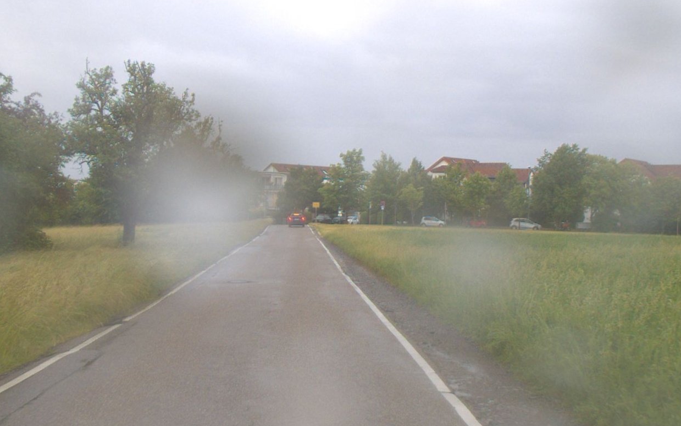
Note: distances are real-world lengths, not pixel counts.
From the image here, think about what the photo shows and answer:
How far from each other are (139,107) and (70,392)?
107ft

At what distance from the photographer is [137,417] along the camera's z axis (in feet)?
22.8

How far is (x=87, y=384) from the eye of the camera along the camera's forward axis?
833 centimetres

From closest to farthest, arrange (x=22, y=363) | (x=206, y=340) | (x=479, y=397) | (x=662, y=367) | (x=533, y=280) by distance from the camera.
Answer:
(x=662, y=367), (x=479, y=397), (x=22, y=363), (x=206, y=340), (x=533, y=280)

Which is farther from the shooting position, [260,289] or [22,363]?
[260,289]

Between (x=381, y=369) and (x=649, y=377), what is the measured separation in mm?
3108

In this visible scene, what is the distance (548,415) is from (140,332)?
6.51 m

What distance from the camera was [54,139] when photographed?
34.9 m

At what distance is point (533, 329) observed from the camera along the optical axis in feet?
33.9

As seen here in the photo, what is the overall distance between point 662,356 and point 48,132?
31.8 meters

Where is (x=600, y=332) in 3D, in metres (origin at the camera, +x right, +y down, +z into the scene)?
(2.56, 1.12, 8.80)

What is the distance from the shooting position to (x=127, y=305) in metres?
15.4

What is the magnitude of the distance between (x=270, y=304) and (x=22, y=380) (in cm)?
772

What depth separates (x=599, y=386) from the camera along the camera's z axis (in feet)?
24.8

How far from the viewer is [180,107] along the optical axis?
38193 millimetres

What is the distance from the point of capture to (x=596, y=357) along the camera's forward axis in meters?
8.25

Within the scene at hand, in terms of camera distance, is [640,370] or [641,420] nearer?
[641,420]

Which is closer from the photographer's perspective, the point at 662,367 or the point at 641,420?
the point at 641,420

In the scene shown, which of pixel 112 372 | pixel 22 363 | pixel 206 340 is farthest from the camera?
pixel 206 340

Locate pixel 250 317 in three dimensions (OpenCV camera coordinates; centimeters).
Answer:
(-145, 160, 1424)

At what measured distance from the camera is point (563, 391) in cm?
845

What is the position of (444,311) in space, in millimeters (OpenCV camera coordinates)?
(1725, 1557, 14766)

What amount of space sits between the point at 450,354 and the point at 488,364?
0.73 metres
